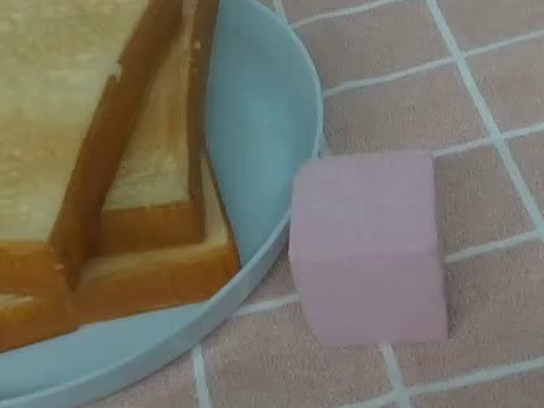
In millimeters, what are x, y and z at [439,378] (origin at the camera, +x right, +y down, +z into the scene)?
(41, 43, 287)

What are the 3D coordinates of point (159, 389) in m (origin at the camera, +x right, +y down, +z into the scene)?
(-0.029, 0.048, 0.301)

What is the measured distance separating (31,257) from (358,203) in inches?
3.14

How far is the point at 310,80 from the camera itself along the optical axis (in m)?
0.350

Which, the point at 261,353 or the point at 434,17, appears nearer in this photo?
the point at 261,353

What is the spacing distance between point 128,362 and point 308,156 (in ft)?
0.271

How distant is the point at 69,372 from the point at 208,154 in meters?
0.084

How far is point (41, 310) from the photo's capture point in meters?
0.312

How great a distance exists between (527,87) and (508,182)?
0.041 metres

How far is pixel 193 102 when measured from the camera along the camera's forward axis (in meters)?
0.330

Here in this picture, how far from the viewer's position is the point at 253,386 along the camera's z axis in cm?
29.6

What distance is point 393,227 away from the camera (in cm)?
27.8

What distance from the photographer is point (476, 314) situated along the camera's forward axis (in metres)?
0.299

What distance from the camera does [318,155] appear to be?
32.7 centimetres

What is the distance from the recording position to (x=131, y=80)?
322 mm

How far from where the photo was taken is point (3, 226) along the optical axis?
28.0cm

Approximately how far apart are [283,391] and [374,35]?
0.474 ft

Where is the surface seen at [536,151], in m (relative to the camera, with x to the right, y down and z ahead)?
(0.074, -0.015, 0.337)

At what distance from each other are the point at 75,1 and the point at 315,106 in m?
0.079

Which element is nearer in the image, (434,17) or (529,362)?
(529,362)
